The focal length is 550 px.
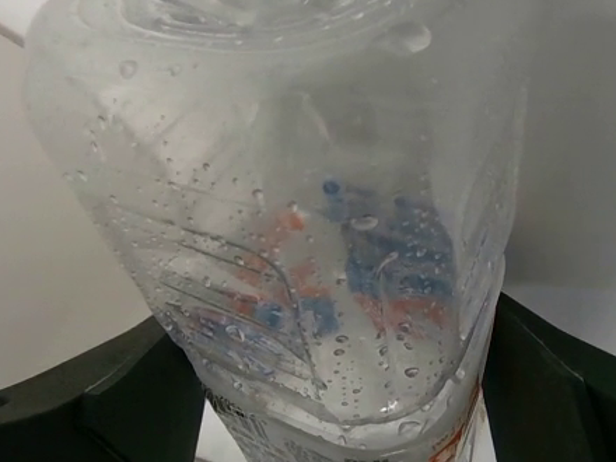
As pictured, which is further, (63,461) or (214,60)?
(214,60)

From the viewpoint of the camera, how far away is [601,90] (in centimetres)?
9.7

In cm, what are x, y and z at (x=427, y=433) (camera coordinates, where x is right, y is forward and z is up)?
(2.2, 10.2, -3.8)

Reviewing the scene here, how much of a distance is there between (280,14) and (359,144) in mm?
31

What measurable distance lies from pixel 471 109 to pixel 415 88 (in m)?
0.012

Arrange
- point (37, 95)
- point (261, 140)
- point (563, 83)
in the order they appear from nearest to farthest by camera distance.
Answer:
point (563, 83) → point (261, 140) → point (37, 95)

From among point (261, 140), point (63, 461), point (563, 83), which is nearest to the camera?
point (63, 461)

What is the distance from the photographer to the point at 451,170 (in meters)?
0.117

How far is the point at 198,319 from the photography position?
4.30 inches

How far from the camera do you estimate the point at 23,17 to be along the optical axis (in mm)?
163

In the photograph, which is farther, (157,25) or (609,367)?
(157,25)

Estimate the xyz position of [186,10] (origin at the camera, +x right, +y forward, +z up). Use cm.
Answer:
(-2.7, 12.4, 4.9)

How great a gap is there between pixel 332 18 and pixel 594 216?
2.79 inches

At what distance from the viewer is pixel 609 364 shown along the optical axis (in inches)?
3.39

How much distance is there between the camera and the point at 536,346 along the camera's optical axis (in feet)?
0.316

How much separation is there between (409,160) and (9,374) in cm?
23.0

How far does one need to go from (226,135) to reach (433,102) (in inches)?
1.80

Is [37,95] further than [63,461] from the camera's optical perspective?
Yes

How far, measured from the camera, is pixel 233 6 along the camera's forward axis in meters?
0.118

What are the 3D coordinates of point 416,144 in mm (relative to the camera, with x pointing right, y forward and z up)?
(23, 115, 18)

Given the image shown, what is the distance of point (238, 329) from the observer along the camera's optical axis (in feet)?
0.348

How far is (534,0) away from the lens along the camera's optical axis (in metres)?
0.091
